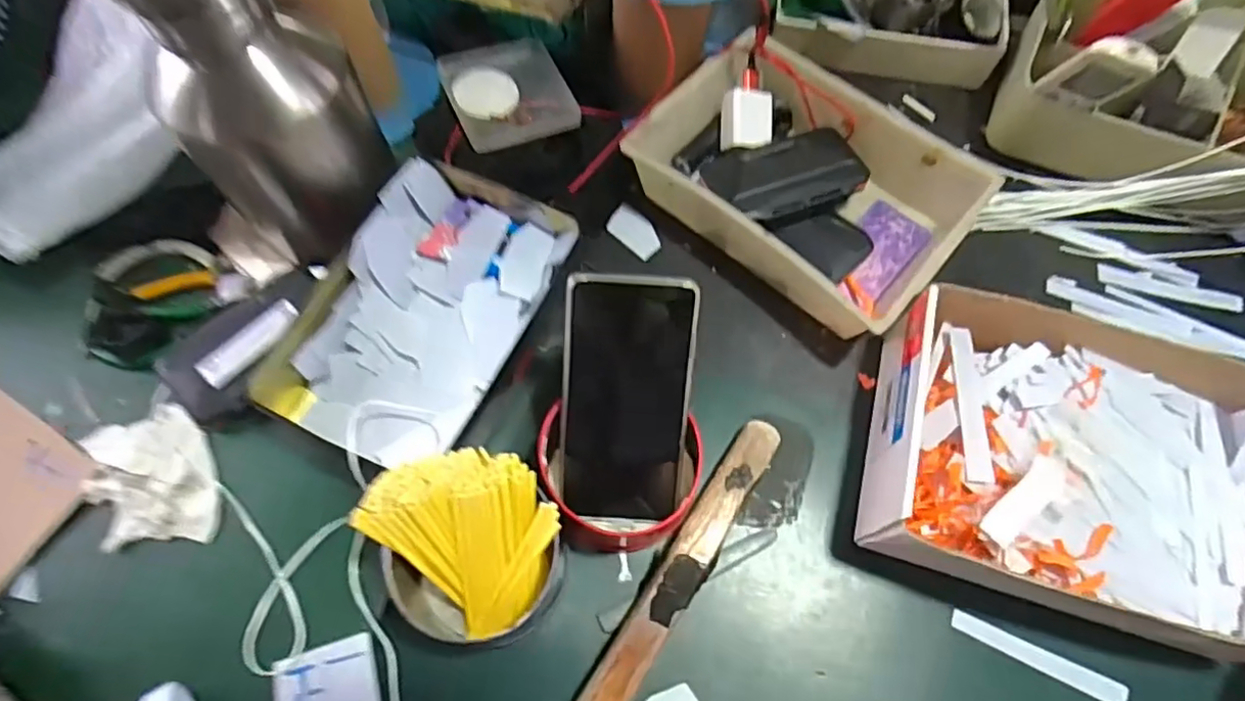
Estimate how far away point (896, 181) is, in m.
0.484
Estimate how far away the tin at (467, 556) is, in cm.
37.8
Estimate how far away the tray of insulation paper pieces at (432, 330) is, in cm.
45.3
